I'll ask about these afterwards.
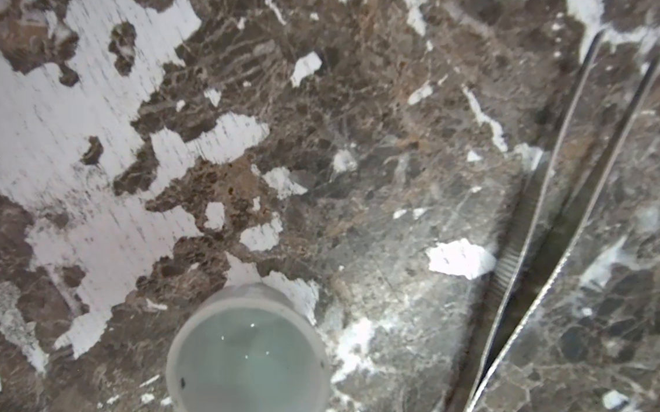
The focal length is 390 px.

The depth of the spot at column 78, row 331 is 128 mm.
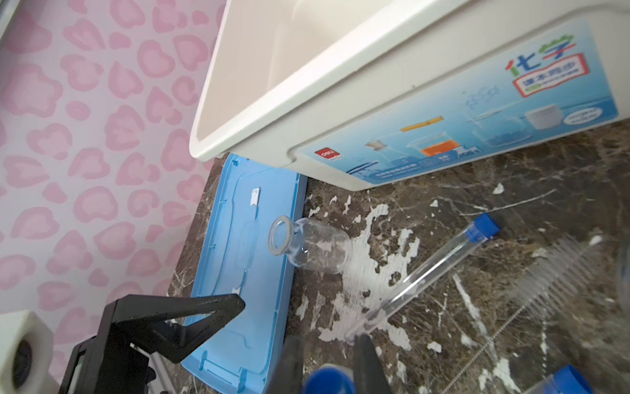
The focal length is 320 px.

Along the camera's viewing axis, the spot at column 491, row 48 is 134 mm out.
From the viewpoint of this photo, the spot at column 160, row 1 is 660 mm away.
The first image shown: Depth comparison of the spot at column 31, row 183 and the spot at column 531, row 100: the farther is the spot at column 531, row 100.
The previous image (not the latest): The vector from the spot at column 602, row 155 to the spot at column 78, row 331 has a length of 187 mm.
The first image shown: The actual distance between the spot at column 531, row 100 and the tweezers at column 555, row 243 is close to 45 mm.
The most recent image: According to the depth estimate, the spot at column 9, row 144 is 564 mm from the camera.
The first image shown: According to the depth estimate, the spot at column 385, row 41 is 132 mm from the camera.
